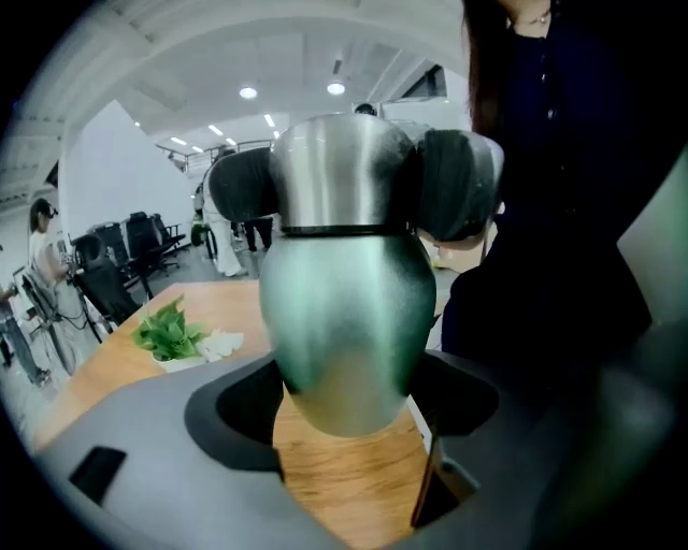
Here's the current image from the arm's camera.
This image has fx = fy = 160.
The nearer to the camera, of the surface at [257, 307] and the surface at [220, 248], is the surface at [257, 307].
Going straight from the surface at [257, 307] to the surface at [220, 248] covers 1.70 m.
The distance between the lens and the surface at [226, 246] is 1.60 m.
